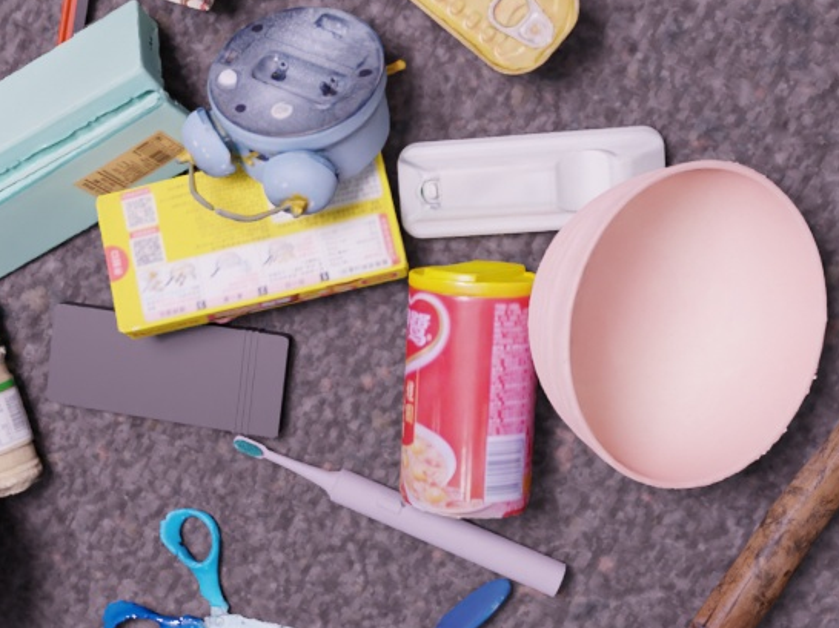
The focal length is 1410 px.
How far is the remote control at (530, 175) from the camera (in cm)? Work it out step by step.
Opposite edges: (397, 185), (665, 164)
Physical size across the line of sight ≈ 13.6 cm
Size in the image = √((665 − 397)² + (185 − 164)²) = 269 px
Depth = focal length × physical size ÷ size in the image = 1410 × 13.6 ÷ 269 = 71.3 cm
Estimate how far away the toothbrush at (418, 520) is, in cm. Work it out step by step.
Opposite edges: (233, 440), (562, 583)
Physical size across the line of sight ≈ 19.2 cm
Size in the image = √((562 − 233)² + (583 − 440)²) = 359 px
Depth = focal length × physical size ÷ size in the image = 1410 × 19.2 ÷ 359 = 75.4 cm
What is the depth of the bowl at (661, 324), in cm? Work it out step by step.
Opposite edges: (681, 163), (681, 489)
Physical size across the line of sight ≈ 15.7 cm
Size in the image = 489 − 163 = 326 px
Depth = focal length × physical size ÷ size in the image = 1410 × 15.7 ÷ 326 = 67.9 cm
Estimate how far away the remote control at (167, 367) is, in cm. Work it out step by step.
Opposite edges: (48, 356), (285, 392)
Physical size across the line of sight ≈ 13.2 cm
Size in the image = √((285 − 48)² + (392 − 356)²) = 240 px
Depth = focal length × physical size ÷ size in the image = 1410 × 13.2 ÷ 240 = 77.5 cm
